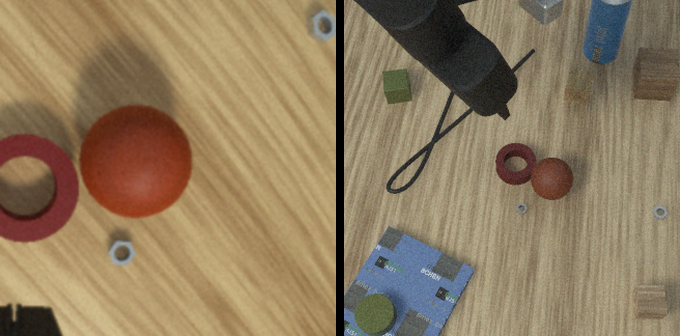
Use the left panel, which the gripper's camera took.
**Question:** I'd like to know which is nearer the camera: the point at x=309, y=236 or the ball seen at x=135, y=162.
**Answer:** The ball seen at x=135, y=162 is in front.

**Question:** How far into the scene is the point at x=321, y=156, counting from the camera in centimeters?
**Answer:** The camera is 31.6 cm from the point at x=321, y=156.

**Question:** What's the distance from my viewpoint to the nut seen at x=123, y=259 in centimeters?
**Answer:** Its depth is about 28.2 cm.

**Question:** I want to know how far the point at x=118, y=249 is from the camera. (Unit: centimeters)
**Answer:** Maybe 28.5 cm.

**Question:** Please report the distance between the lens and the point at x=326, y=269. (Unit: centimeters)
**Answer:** 32.4 cm, roughly.

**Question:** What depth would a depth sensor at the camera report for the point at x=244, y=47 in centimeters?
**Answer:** Close to 29.7 cm.

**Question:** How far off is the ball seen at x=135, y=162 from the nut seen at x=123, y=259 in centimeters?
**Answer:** Roughly 7.5 cm in a straight line.

